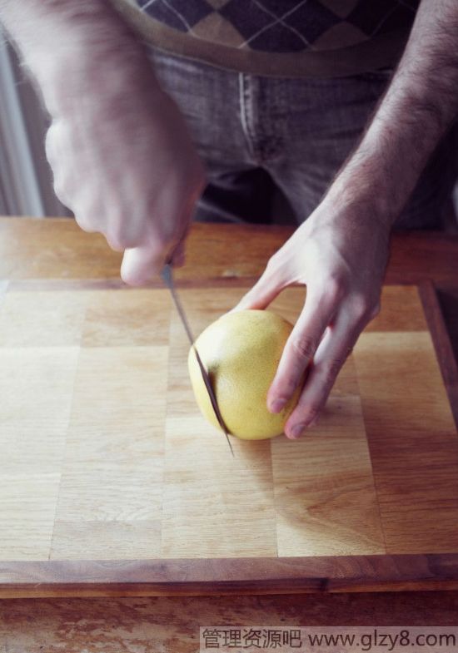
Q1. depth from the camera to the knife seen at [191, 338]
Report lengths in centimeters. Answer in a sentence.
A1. The depth of the knife seen at [191, 338] is 77.2 cm.

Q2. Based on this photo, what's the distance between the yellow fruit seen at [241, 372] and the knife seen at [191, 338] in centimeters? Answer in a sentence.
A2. The actual distance between the yellow fruit seen at [241, 372] and the knife seen at [191, 338] is close to 5.5 cm.

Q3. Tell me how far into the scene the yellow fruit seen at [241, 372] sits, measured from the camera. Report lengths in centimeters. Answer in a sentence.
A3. Looking through the camera, the yellow fruit seen at [241, 372] is about 74.3 cm away.

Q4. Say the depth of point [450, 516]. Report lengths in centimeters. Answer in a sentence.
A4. Point [450, 516] lies at roughly 73.1 cm from the camera.

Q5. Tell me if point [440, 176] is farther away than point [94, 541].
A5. Yes.

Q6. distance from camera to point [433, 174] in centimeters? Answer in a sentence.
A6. Point [433, 174] sits 95.5 cm from the camera.

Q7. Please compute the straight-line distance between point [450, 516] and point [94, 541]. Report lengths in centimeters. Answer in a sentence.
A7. The estimated distance from point [94, 541] to point [450, 516] is 26.5 cm.

